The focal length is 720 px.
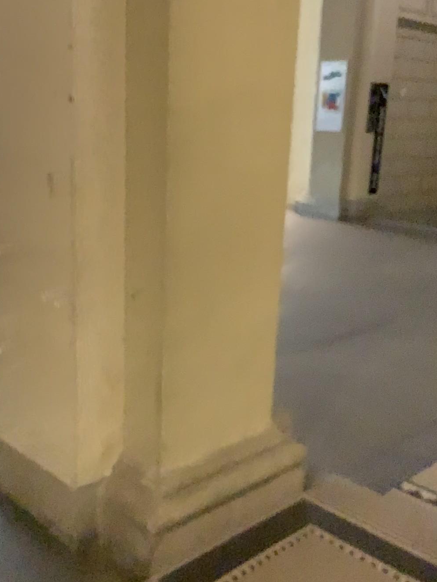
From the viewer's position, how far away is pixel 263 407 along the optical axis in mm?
2534

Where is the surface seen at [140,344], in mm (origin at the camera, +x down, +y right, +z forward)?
(161, -234, 2141)

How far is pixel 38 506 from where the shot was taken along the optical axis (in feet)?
7.81

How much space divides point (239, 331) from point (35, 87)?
98 cm

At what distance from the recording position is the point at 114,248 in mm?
2164

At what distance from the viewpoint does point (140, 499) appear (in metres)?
2.16

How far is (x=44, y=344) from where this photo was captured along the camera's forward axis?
7.25ft

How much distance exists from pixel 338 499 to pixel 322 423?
0.73 metres

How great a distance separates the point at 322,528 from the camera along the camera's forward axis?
2.43 metres

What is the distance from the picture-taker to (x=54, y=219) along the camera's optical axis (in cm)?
207

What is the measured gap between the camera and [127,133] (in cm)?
206

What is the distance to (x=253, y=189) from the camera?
2.26 metres

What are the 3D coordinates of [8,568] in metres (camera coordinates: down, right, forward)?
(0.85, -0.64, 2.16)

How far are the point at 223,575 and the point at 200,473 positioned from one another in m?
0.32

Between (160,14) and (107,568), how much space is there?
1620 mm

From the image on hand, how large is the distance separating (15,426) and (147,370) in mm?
604

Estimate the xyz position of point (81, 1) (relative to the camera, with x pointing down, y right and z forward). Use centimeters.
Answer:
(-76, -36, 189)

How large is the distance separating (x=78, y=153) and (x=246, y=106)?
0.54 metres
